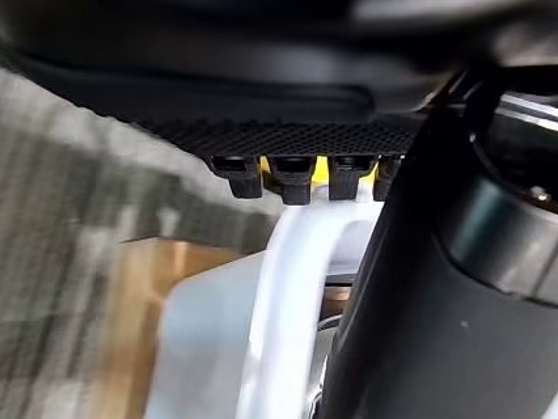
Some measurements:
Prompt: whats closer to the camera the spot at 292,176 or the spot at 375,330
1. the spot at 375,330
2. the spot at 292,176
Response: 1. the spot at 375,330

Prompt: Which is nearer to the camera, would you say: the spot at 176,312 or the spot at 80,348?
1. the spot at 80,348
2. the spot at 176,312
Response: 2. the spot at 176,312

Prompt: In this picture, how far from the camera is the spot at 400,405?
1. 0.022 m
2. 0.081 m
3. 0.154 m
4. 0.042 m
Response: 2. 0.081 m

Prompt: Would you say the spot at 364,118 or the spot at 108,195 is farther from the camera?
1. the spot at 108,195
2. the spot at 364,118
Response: 1. the spot at 108,195

